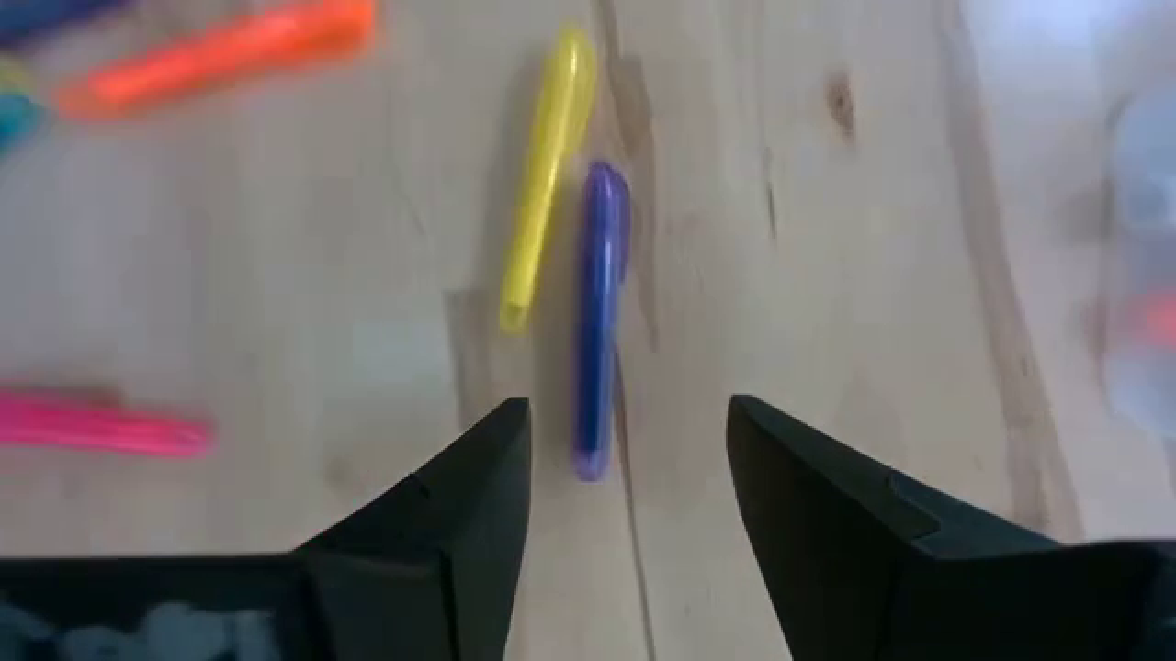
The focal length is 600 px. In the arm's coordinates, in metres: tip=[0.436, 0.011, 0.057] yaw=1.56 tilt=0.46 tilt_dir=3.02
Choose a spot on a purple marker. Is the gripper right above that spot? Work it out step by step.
Purple marker: at (598, 313)
Going straight down, the gripper lands at: (609, 414)
Error right in the picture ~ -0.003 m
Error up in the picture ~ 0.028 m
Picture right, in the arm's axes = (cos(yaw), sin(yaw)) = (cos(1.56), sin(1.56)) = (0.011, 1.000)
Picture up, in the arm's axes = (-sin(yaw), cos(yaw)) = (-1.000, 0.011)
Move = error right * picture right + error up * picture up = -0.003 * (0.011, 1.000) + 0.028 * (-1.000, 0.011) = (-0.028, -0.003) m
Target = tip + move = (0.436, 0.011) + (-0.028, -0.003) = (0.408, 0.008) m
Length of the move = sqrt((-0.028)**2 + (-0.003)**2) = 0.028 m
Lined up (within 0.02 m)? 0.028 >= 0.02, so no
